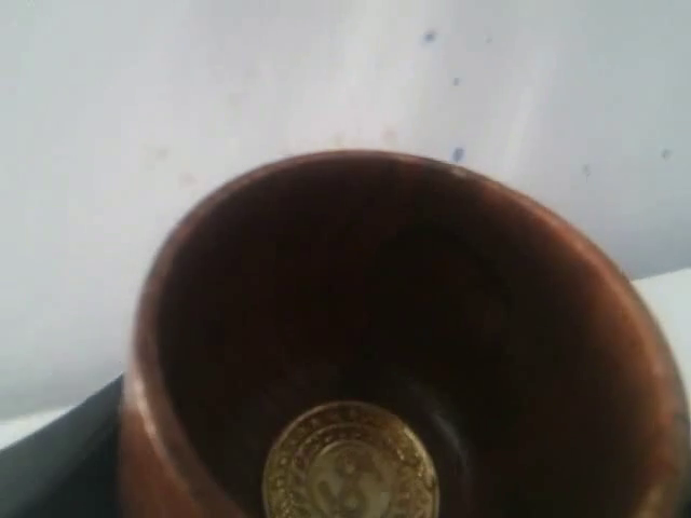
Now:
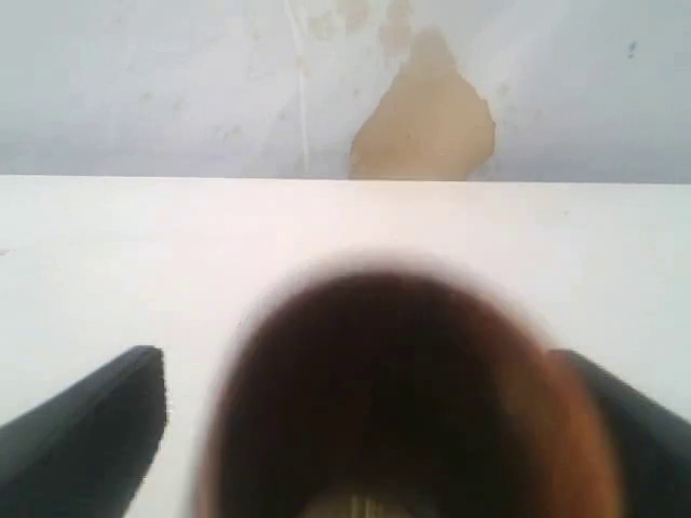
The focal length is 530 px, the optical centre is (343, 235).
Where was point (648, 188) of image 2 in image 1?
[646, 285]
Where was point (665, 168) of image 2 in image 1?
[660, 259]
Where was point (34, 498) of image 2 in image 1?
on the gripper
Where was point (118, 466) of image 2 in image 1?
on the gripper
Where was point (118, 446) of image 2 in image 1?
on the gripper
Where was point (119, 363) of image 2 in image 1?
on the gripper
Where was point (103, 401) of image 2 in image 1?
on the gripper
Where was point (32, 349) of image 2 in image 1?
out of view
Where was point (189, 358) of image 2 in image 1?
out of view
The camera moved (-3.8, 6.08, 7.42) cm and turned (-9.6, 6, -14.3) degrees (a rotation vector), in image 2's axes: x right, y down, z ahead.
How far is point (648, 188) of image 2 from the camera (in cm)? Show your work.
In image 1: (646, 285)
Lens distortion: small
Corrected for the turn = (646, 285) rotated by (9.6, -6, 14.3) degrees = (564, 259)
Parallax in x = 564 - 648 = -84 px
Pixels from centre = 564 - 343 = 221 px
Depth = (focal length · move right - pixels from centre · move ahead) / parallax = (530 · (-3.8) - 221 · 7.42) / (-84) = (-2014 - 1639.82) / (-84) = -3653.82 / (-84) = 43.5 cm
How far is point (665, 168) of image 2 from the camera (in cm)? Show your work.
In image 1: (660, 259)
Lens distortion: small
Corrected for the turn = (660, 259) rotated by (9.6, -6, 14.3) degrees = (584, 239)
Parallax in x = 584 - 665 = -81 px
Pixels from centre = 584 - 343 = 241 px
Depth = (focal length · move right - pixels from centre · move ahead) / parallax = (530 · (-3.8) - 241 · 7.42) / (-81) = (-2014 - 1788.22) / (-81) = -3802.22 / (-81) = 46.9 cm
